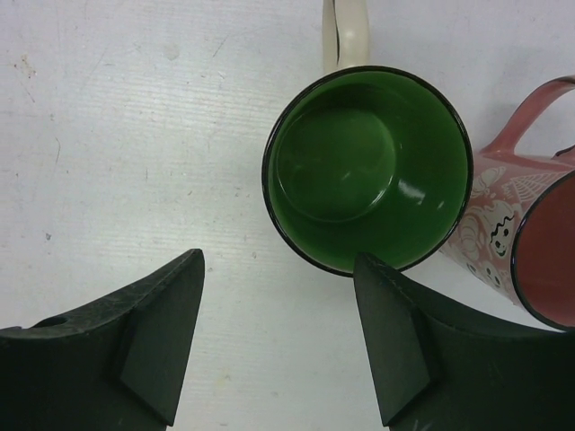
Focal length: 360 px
Is the pink mug @ 490,230 sitting left or right of the fingertips?
1. right 2. left
=> 1. right
What distance along the pointing axis separates the jaws from the pink mug @ 490,230?
1. 14.1 centimetres 2. 30.3 centimetres 3. 6.6 centimetres 4. 3.1 centimetres
=> 4. 3.1 centimetres
